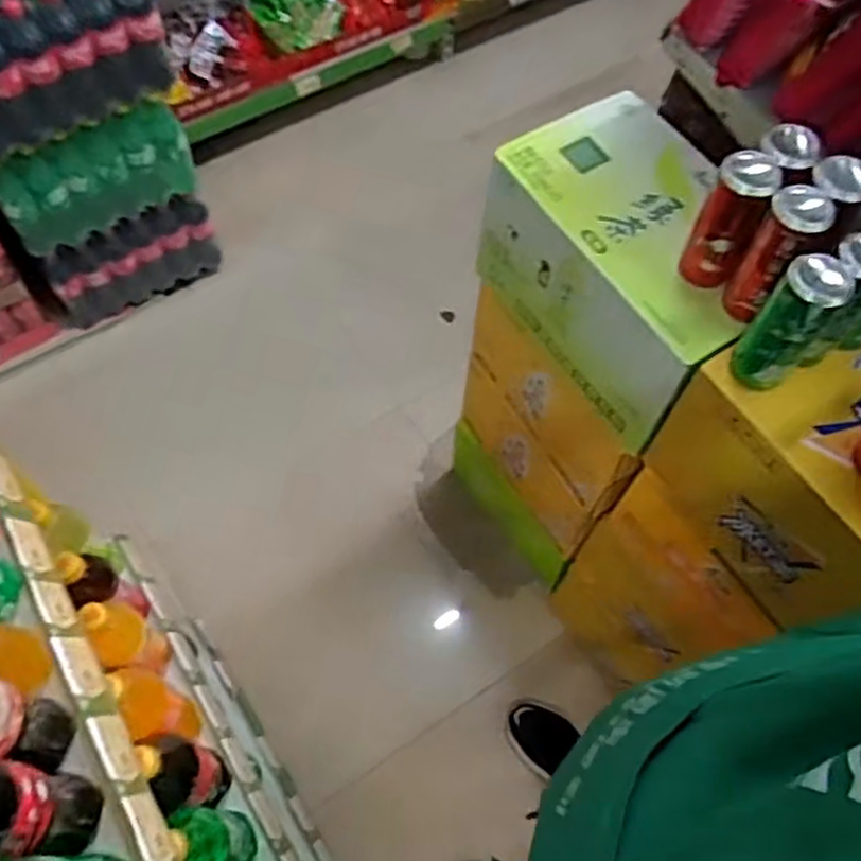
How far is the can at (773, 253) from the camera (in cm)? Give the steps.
Opposite edges: (819, 189), (729, 316)
True size ≈ 15.1 cm
Apparent size = √((819 − 729)² + (316 − 189)²) = 156 px
Focal length ≈ 810 px
Distance = focal length × true size / apparent size = 810 × 15.1 / 156 = 78.4 cm
